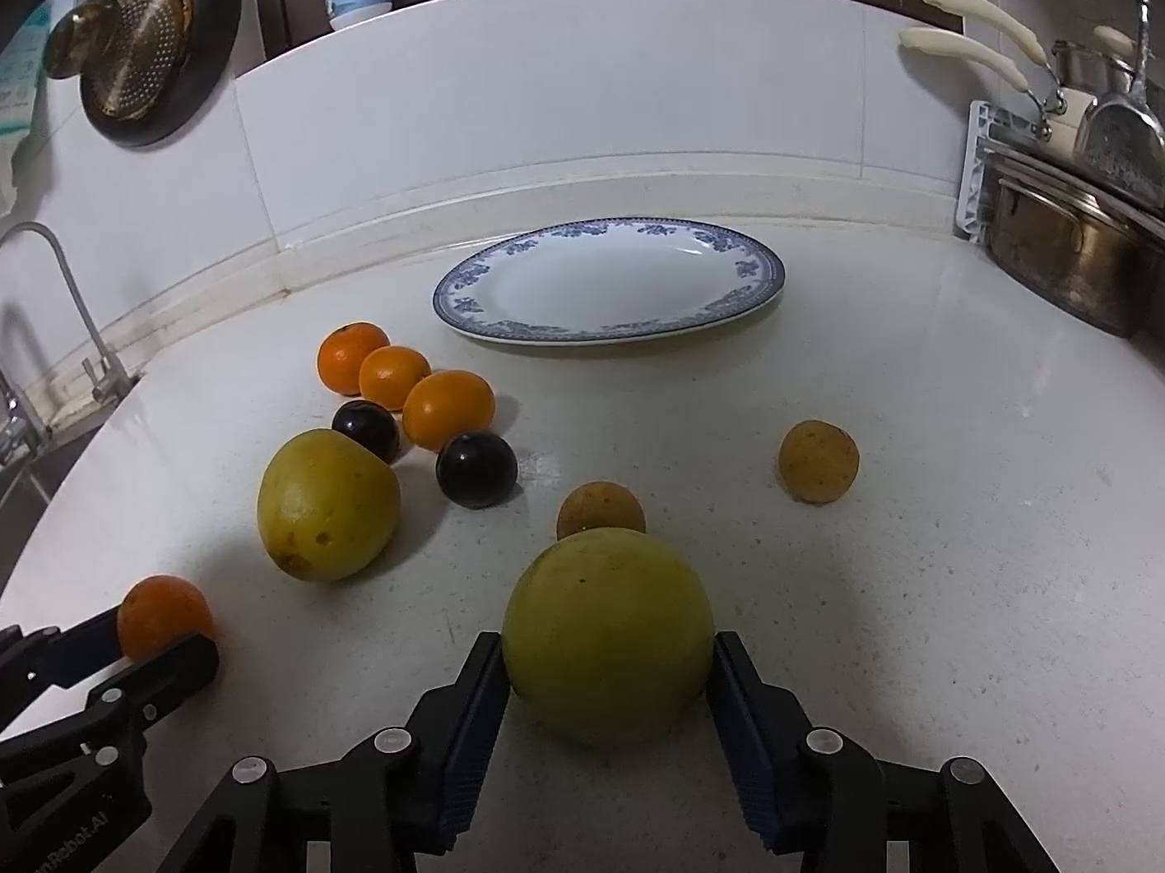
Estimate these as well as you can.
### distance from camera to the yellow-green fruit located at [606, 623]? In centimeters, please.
9.1 centimeters, roughly.

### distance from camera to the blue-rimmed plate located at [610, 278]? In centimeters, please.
29.7 centimeters, roughly.

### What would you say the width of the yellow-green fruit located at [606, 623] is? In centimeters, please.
Just about 4.4 centimeters.

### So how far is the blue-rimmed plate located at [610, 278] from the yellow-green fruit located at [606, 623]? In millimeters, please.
~264 millimeters

